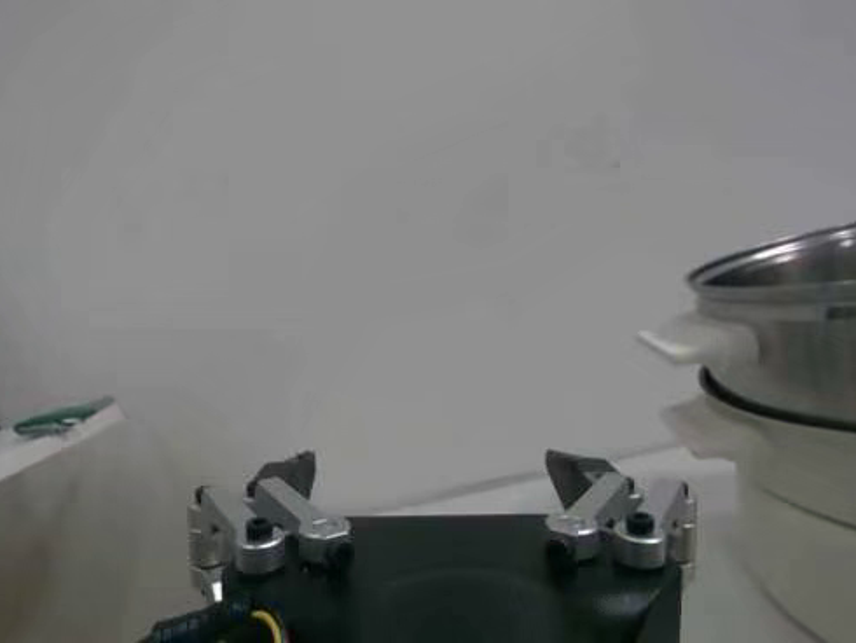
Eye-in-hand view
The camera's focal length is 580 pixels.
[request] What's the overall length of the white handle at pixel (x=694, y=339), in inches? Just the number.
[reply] 2.8
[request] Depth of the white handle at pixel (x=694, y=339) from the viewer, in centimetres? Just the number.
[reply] 33.2
